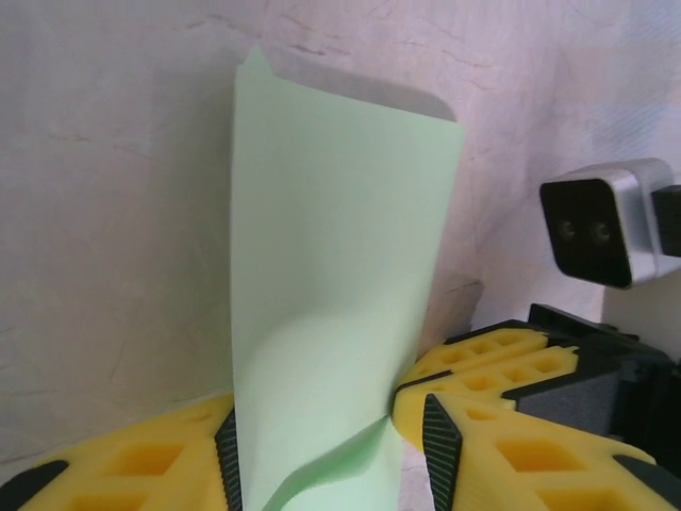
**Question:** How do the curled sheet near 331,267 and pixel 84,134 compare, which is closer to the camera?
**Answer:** Going with pixel 84,134.

